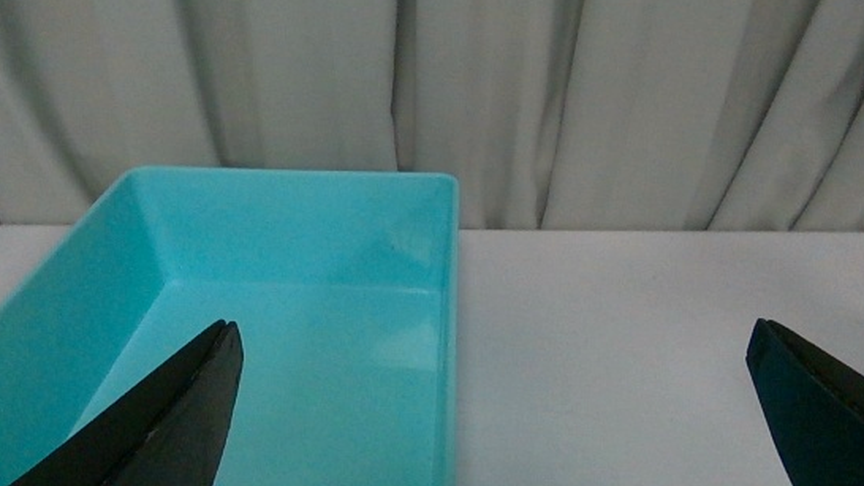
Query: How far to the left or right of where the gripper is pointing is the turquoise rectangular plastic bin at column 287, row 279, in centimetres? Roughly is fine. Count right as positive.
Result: -12
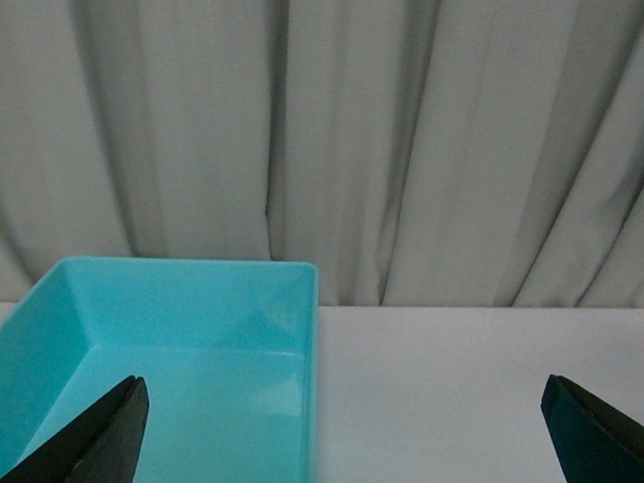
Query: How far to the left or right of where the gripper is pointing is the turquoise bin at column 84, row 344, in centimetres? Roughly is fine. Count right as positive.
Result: -21
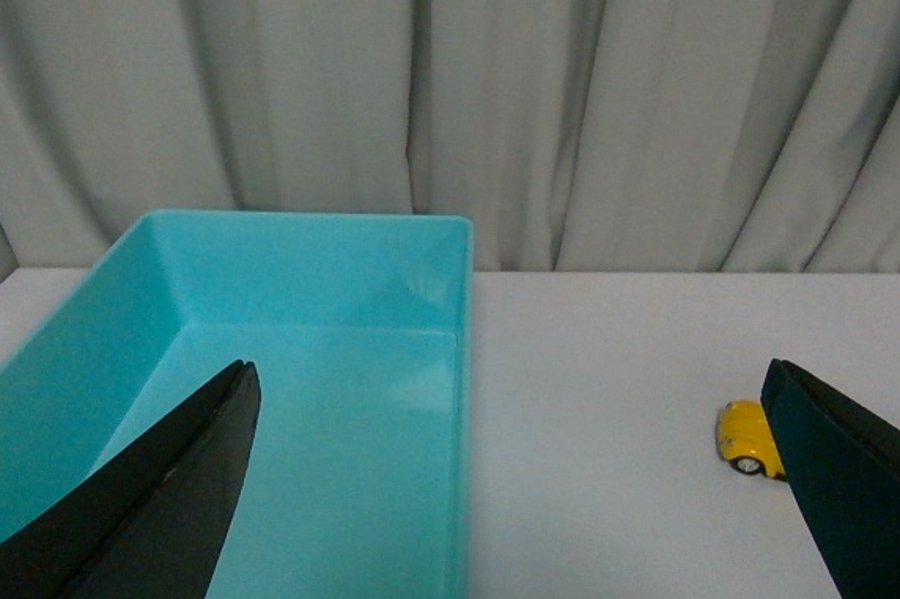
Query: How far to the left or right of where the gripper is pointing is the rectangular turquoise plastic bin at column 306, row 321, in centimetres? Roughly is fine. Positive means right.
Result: -12
